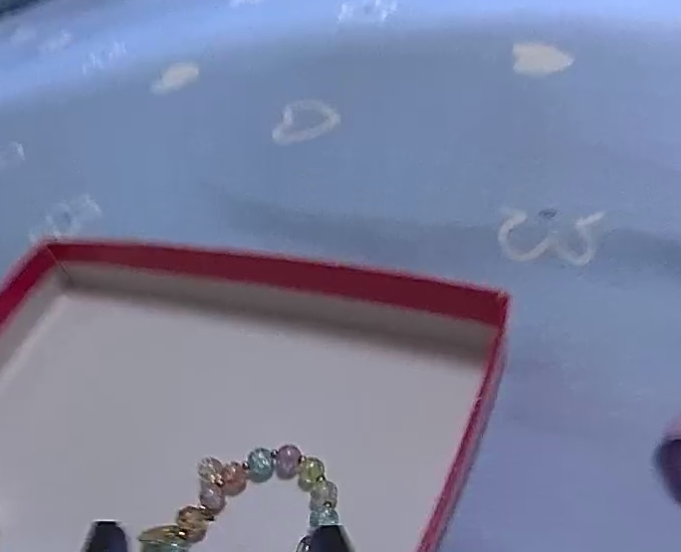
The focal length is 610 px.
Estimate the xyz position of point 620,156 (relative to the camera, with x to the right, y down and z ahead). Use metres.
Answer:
(0.128, -0.057, 0.255)

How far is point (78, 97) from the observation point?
1.501ft

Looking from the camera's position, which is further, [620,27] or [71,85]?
[71,85]

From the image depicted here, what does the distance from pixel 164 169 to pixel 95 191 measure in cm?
4.6

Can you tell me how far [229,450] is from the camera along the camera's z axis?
190 mm

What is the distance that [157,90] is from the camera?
41.5 centimetres

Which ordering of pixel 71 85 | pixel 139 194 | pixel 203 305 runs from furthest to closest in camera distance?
pixel 71 85 > pixel 139 194 > pixel 203 305

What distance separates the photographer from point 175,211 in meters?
0.299

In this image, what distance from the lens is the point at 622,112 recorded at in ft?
0.910

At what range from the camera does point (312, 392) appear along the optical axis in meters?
0.200

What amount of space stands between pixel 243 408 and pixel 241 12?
40.1 centimetres

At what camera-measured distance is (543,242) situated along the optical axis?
226mm

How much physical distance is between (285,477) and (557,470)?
0.270 ft

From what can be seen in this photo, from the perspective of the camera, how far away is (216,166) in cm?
31.9

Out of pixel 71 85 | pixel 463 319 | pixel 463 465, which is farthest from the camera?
pixel 71 85

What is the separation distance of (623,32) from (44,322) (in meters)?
0.374

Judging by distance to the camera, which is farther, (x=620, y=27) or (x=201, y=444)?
(x=620, y=27)

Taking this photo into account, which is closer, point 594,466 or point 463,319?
point 594,466

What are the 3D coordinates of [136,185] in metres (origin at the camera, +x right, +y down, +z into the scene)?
(-0.111, -0.053, 0.327)

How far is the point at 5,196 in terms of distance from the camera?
0.372 meters

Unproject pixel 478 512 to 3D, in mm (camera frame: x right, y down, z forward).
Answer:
(41, 64, 161)

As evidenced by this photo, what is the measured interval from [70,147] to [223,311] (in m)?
0.235

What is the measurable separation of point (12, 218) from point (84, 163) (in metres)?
0.058
